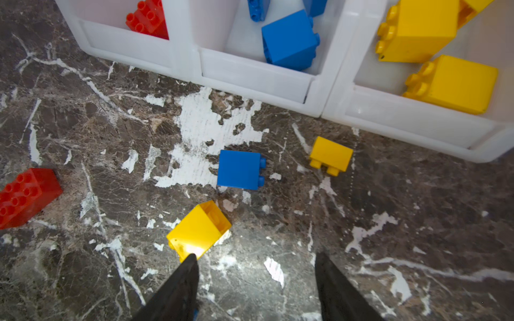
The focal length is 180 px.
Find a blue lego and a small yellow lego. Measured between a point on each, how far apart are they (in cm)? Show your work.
Blue lego: at (240, 167), depth ≈ 16.6 cm
Small yellow lego: at (204, 224), depth ≈ 14.9 cm
Offset across the image ≈ 5.1 cm
Depth offset = 16.6 − 14.9 = 1.7 cm
Straight-line distance = √(offset across the image² + depth offset²) = √(5.1² + 1.7²) = 5.4 cm
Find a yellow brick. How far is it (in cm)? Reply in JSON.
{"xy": [452, 83], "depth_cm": 13.1}
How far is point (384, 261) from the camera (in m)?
0.158
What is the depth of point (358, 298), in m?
0.065
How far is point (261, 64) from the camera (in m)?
0.139
